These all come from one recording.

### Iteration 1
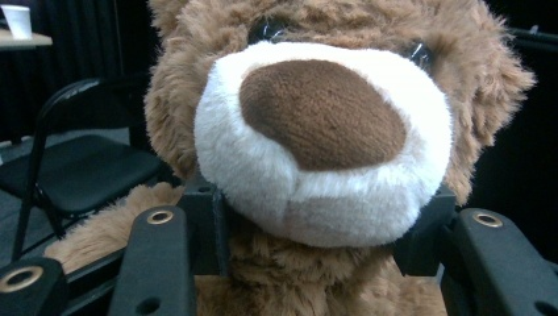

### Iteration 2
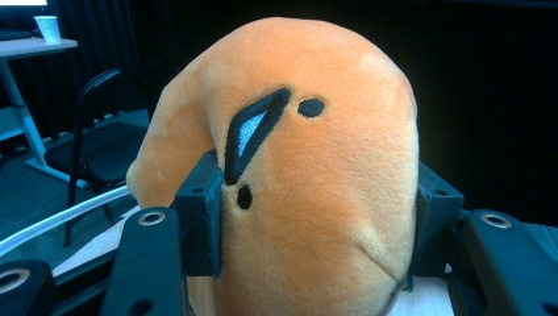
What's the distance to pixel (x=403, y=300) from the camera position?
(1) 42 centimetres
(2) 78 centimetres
(1)
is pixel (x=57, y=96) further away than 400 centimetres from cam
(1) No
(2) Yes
(1)
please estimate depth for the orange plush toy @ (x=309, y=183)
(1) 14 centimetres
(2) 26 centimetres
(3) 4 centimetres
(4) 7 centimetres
(4)
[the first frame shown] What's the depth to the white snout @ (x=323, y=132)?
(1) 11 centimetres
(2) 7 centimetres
(2)
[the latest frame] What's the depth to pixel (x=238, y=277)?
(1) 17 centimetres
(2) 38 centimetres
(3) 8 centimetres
(3)
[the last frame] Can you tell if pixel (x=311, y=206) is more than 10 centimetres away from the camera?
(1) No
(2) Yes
(1)
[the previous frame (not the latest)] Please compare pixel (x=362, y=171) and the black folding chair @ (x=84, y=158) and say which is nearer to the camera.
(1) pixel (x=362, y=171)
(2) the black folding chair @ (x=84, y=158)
(1)
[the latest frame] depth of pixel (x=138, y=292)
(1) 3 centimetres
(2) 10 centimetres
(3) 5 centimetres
(3)
